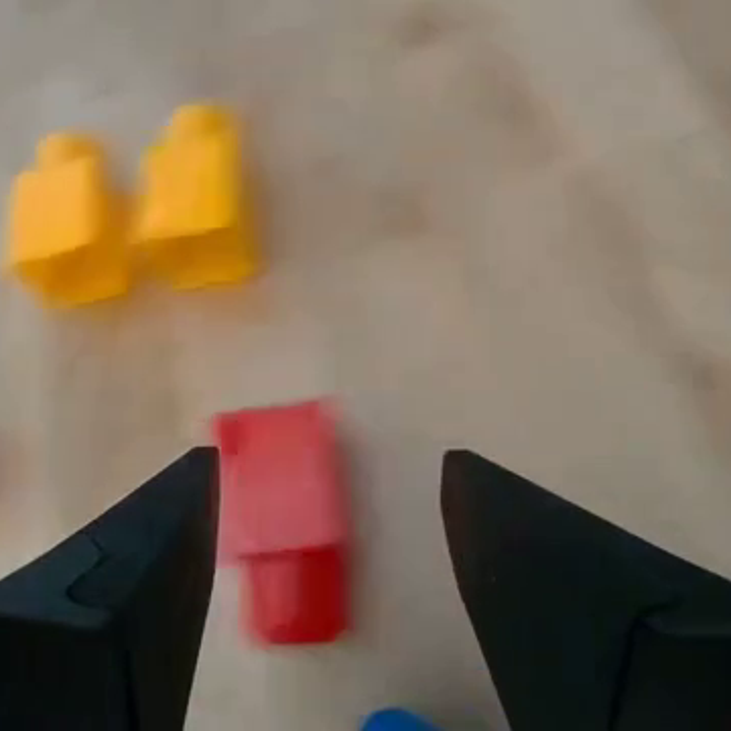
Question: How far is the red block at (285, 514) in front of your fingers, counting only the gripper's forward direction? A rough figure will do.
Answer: 4cm more.

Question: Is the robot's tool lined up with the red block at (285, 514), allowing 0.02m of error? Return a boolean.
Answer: false

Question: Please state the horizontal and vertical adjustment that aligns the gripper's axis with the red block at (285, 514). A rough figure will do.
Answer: Shift 1cm to the left and 3cm down.

